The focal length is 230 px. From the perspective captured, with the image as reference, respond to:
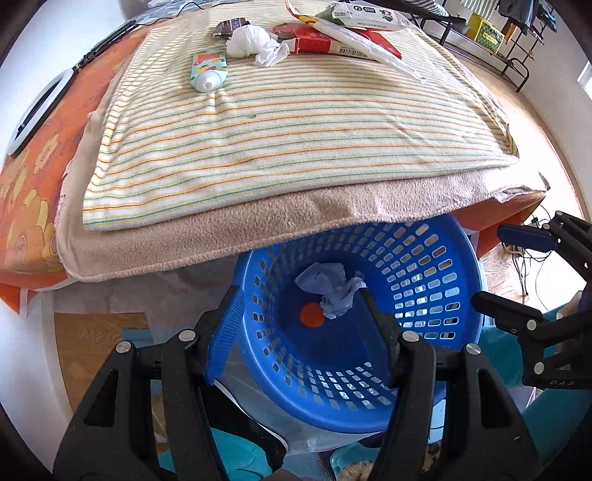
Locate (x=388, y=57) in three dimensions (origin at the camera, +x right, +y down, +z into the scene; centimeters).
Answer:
(9.1, -17.5, 16.4)

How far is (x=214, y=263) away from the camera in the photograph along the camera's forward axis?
410 millimetres

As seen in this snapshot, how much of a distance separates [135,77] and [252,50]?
14.6 cm

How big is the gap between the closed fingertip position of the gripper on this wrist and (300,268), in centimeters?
27.2

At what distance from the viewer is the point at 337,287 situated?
38.4 cm

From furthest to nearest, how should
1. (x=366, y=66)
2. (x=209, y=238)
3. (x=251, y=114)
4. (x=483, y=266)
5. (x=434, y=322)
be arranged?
(x=483, y=266), (x=434, y=322), (x=366, y=66), (x=251, y=114), (x=209, y=238)

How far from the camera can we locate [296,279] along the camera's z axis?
0.41m

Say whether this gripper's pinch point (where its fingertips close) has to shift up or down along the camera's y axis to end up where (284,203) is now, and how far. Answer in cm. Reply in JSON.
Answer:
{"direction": "up", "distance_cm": 5.2}

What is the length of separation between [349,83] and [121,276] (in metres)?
0.25

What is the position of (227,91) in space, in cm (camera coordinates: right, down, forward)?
(-5.9, -12.1, 16.0)

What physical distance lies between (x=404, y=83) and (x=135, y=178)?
271mm

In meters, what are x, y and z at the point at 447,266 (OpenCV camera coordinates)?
(0.179, 0.039, 0.228)

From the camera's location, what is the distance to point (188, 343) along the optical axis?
68mm

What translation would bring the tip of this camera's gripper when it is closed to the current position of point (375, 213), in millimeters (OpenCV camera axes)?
(49, -47, 4)

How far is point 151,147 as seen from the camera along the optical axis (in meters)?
0.14

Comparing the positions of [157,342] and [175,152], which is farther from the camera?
[157,342]

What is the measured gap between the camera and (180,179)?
13.0cm

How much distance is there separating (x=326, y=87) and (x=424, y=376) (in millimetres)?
211

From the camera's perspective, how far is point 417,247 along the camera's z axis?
10.61 inches

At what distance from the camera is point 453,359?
6.1 centimetres

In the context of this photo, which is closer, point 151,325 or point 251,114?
point 251,114

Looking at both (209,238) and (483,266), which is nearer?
(209,238)

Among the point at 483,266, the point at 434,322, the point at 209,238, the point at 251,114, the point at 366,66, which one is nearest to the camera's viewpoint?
the point at 209,238

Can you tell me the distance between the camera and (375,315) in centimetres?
8.9

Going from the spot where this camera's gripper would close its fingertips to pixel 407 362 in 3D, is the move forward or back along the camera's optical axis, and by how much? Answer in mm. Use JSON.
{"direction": "back", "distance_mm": 67}

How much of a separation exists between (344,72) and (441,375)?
9.73 inches

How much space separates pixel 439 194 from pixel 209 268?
0.39 meters
